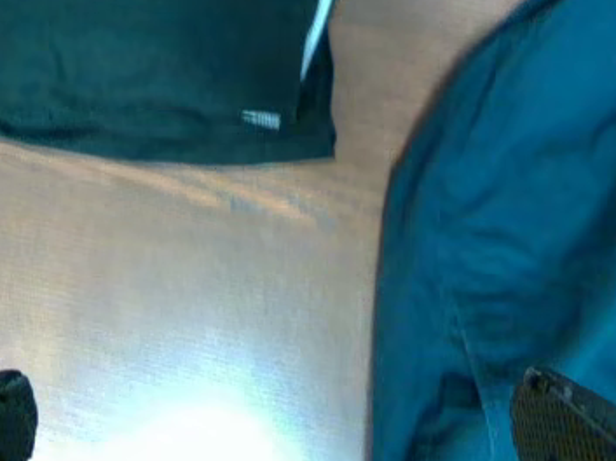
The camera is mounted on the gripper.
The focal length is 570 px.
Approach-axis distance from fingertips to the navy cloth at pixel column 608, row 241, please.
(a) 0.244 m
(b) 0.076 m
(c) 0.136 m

(a) 0.244 m

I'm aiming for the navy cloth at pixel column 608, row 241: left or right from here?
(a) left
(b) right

(b) right

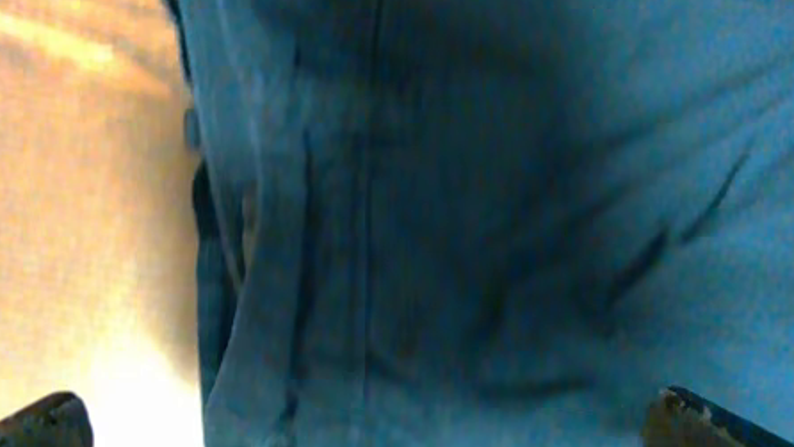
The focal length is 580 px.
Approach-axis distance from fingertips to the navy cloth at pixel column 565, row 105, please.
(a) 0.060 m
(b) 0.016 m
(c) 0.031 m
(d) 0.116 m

(d) 0.116 m

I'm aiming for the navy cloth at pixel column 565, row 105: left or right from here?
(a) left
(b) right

(b) right

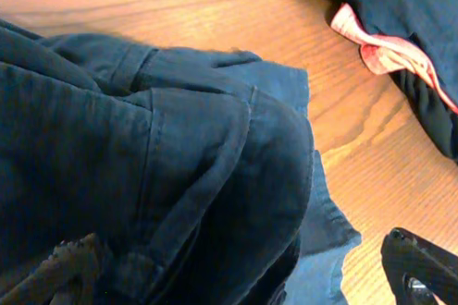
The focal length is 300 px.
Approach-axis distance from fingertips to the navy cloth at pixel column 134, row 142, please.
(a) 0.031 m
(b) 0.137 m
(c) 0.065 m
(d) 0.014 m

(c) 0.065 m

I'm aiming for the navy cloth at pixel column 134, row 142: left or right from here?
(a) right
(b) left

(b) left

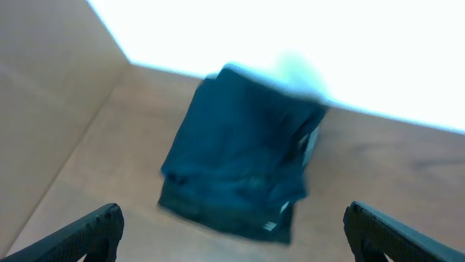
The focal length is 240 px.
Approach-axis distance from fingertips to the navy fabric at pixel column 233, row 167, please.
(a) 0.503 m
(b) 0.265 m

(b) 0.265 m

